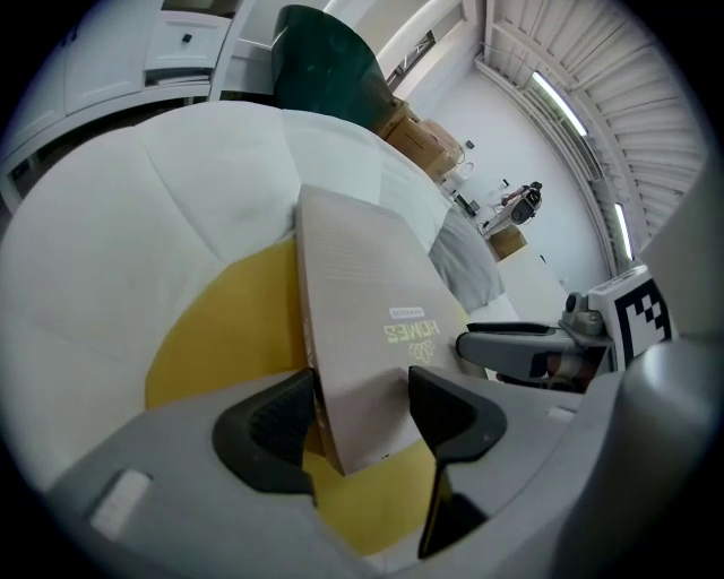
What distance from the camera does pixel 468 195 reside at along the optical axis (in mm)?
3010

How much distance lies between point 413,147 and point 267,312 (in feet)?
6.413

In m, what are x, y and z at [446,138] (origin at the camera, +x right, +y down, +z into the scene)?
(0.934, -1.672, 1.410)

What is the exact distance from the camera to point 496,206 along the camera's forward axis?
2.699 metres

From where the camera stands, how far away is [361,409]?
0.265 ft

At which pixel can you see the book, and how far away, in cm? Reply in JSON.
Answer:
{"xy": [362, 305], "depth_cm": 11.1}

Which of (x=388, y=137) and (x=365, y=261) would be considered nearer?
(x=365, y=261)

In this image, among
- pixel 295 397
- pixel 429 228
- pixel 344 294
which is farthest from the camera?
pixel 429 228

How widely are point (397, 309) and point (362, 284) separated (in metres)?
0.031

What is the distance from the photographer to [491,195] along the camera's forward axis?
278.5cm

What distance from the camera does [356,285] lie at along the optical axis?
0.116 m

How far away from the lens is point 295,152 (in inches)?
9.17

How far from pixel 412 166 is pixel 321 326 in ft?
1.676

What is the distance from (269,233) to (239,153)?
131mm

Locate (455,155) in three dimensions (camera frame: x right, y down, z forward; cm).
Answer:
(105.5, -151.5, 149.6)

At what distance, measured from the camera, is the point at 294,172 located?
223 mm

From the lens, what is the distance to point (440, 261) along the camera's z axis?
1.108 feet

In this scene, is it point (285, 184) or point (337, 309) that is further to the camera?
point (285, 184)
